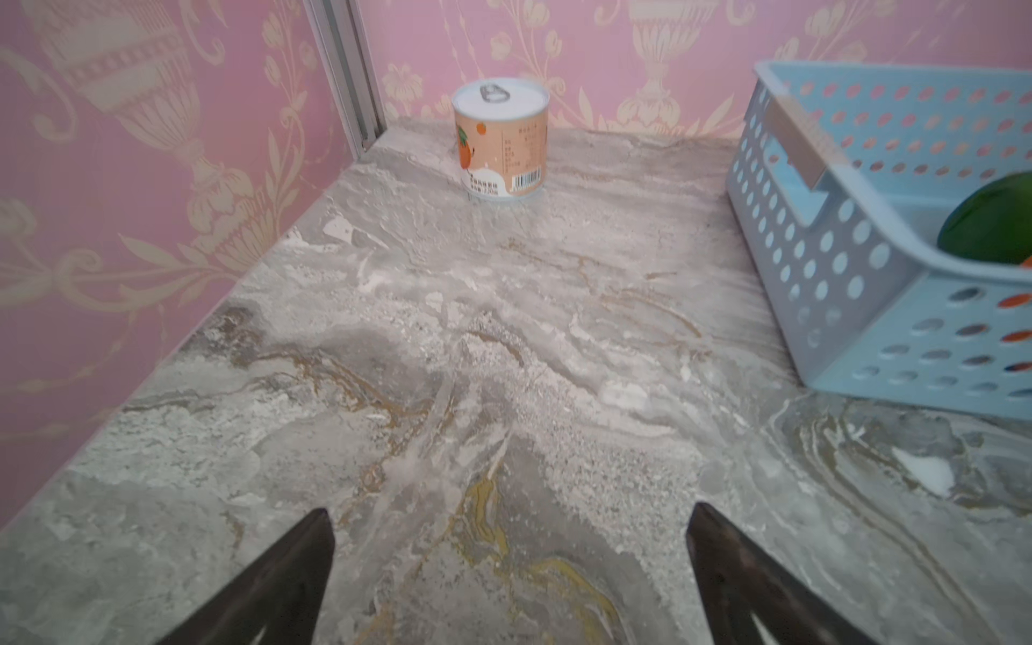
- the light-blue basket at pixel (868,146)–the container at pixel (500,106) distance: 10.9 inches.
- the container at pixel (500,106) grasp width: 2.7 inches.
